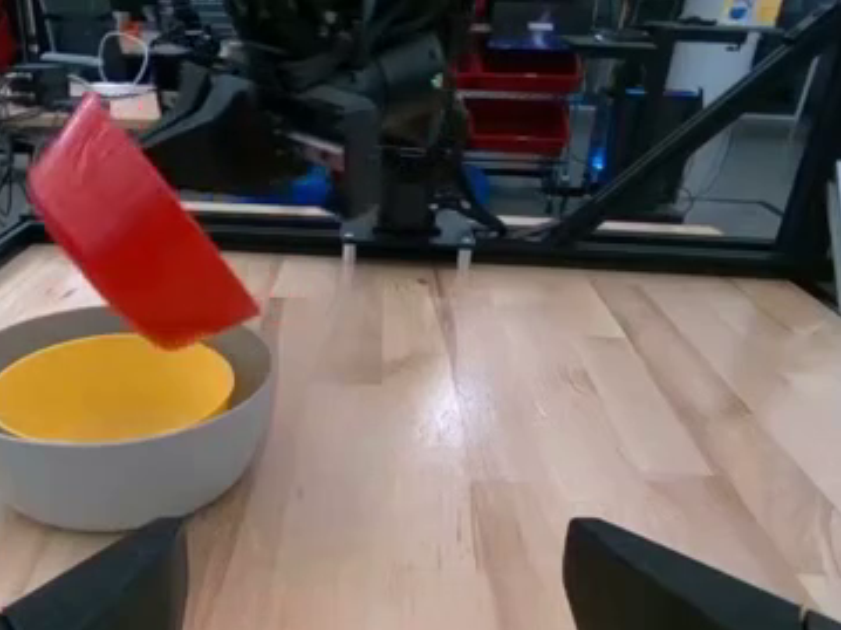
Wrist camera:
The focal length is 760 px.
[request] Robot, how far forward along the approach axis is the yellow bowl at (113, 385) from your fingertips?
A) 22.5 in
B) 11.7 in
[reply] B)
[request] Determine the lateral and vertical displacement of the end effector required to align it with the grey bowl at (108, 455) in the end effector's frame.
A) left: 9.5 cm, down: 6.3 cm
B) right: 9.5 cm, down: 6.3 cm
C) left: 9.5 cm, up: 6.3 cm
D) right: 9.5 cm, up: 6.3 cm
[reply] A)
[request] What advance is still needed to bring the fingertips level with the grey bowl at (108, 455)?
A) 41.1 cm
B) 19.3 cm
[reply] B)
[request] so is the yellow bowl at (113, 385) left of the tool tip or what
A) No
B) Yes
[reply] B)
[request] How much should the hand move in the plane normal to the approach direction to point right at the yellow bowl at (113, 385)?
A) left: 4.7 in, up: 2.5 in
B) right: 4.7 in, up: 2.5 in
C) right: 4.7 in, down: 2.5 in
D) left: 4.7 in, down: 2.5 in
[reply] D)
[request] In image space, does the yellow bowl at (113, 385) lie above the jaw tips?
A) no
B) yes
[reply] B)
